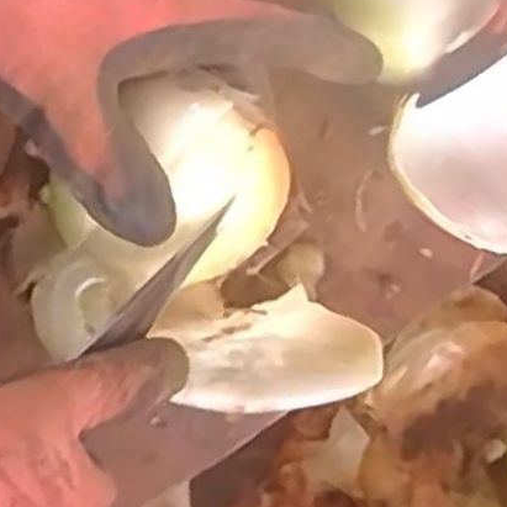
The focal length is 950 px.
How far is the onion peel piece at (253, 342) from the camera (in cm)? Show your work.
Endpoints: (152, 333), (373, 330)
True span ≈ 8.6 cm
Apparent span = sqrt((373 - 152)^2 + (333 - 330)^2) = 221 px
Distance from the camera = focal length * true span / apparent span = 950 * 8.6 / 221 = 37.0 cm
